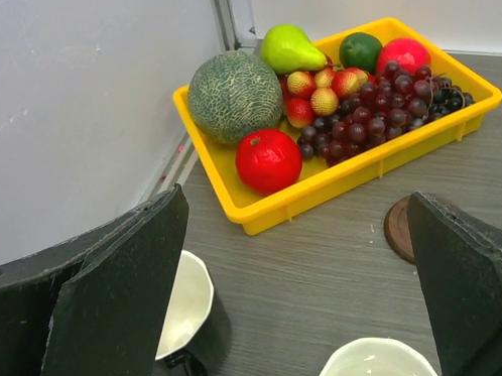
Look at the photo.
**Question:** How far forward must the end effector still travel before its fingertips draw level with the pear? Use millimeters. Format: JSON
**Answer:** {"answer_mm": 347}

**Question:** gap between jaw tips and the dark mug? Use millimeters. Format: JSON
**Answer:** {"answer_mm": 179}

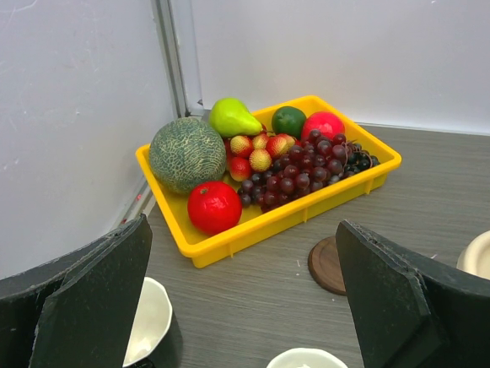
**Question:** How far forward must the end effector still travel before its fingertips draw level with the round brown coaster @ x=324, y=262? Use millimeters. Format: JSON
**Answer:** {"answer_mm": 124}

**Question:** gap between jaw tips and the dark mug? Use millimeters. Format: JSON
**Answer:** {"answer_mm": 200}

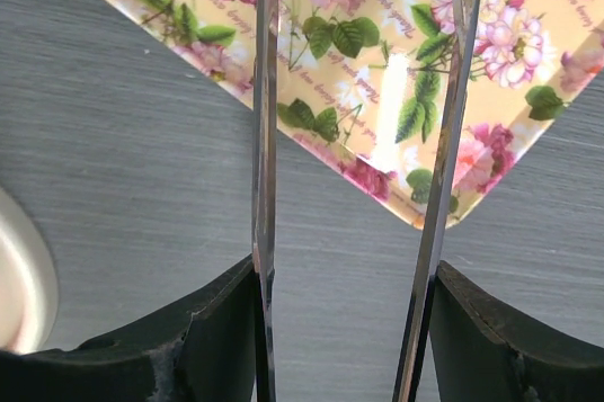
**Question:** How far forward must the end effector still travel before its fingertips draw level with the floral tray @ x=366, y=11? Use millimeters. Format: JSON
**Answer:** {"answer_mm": 128}

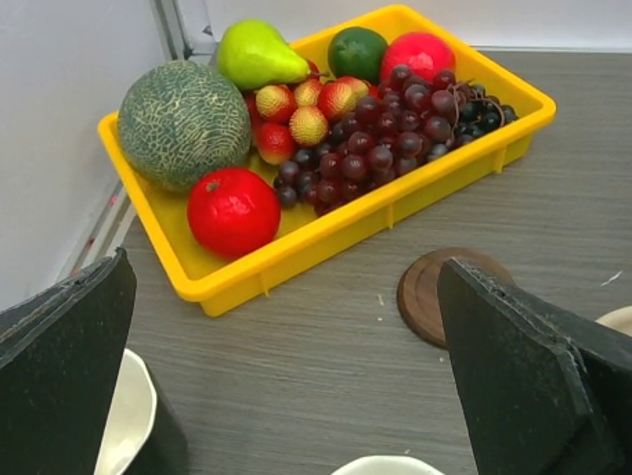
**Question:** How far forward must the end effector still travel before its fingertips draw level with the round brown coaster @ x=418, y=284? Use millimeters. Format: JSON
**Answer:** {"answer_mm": 146}

